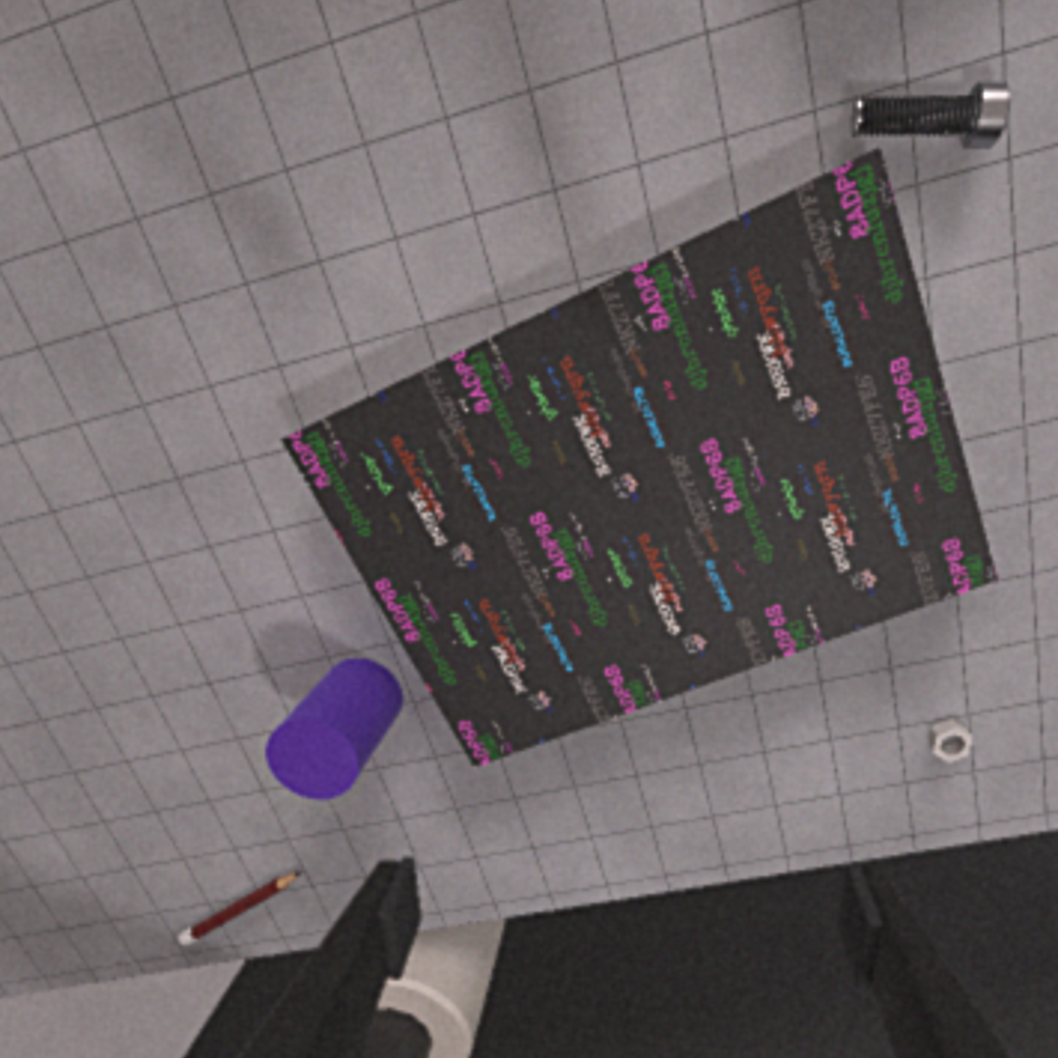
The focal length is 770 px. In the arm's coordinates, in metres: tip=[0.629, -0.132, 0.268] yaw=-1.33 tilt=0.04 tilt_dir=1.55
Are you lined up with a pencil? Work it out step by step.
Pencil: at (236, 907)
Where the gripper would land: (650, 560)
Error right in the image ≈ -0.221 m
Error up in the image ≈ -0.209 m
Image right, in the arm's axes = (cos(yaw), sin(yaw)) = (cos(-1.33), sin(-1.33)) = (0.238, -0.971)
Image up, in the arm's axes = (-sin(yaw), cos(yaw)) = (0.971, 0.238)
Move = error right × image right + error up × image up = -0.221 × (0.238, -0.971) + (-0.209) × (0.971, 0.238) = (-0.256, 0.165) m
Target = tip + move = (0.629, -0.132) + (-0.256, 0.165) = (0.373, 0.033) m
Length of the move = √((-0.256)² + 0.165²) = 0.305 m
Lined up (within 0.02 m)? 0.305 ≥ 0.02, so no
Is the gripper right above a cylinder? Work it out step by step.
Cylinder: at (335, 728)
Where the gripper would land: (650, 560)
Error right in the image ≈ -0.126 m
Error up in the image ≈ -0.064 m
Image right, in the arm's axes = (cos(yaw), sin(yaw)) = (cos(-1.33), sin(-1.33)) = (0.238, -0.971)
Image up, in the arm's axes = (-sin(yaw), cos(yaw)) = (0.971, 0.238)
Move = error right × image right + error up × image up = -0.126 × (0.238, -0.971) + (-0.064) × (0.971, 0.238) = (-0.092, 0.107) m
Target = tip + move = (0.629, -0.132) + (-0.092, 0.107) = (0.537, -0.025) m
Length of the move = √((-0.092)² + 0.107²) = 0.141 m
Lined up (within 0.02 m)? 0.141 ≥ 0.02, so no
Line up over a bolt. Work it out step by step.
Bolt: at (937, 114)
Where the gripper would land: (650, 560)
Error right in the image ≈ 0.092 m
Error up in the image ≈ 0.153 m
Image right, in the arm's axes = (cos(yaw), sin(yaw)) = (cos(-1.33), sin(-1.33)) = (0.238, -0.971)
Image up, in the arm's axes = (-sin(yaw), cos(yaw)) = (0.971, 0.238)
Move = error right × image right + error up × image up = 0.092 × (0.238, -0.971) + 0.153 × (0.971, 0.238) = (0.170, -0.053) m
Target = tip + move = (0.629, -0.132) + (0.170, -0.053) = (0.799, -0.185) m
Length of the move = √(0.170² + (-0.053)²) = 0.178 m
Lined up before the move (within 0.02 m)? 0.178 ≥ 0.02, so no
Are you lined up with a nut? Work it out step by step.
Nut: at (949, 749)
Where the gripper would land: (650, 560)
Error right in the image ≈ 0.141 m
Error up in the image ≈ -0.096 m
Image right, in the arm's axes = (cos(yaw), sin(yaw)) = (cos(-1.33), sin(-1.33)) = (0.238, -0.971)
Image up, in the arm's axes = (-sin(yaw), cos(yaw)) = (0.971, 0.238)
Move = error right × image right + error up × image up = 0.141 × (0.238, -0.971) + (-0.096) × (0.971, 0.238) = (-0.060, -0.160) m
Target = tip + move = (0.629, -0.132) + (-0.060, -0.160) = (0.569, -0.292) m
Length of the move = √((-0.060)² + (-0.160)²) = 0.171 m
Lined up (within 0.02 m)? 0.171 ≥ 0.02, so no
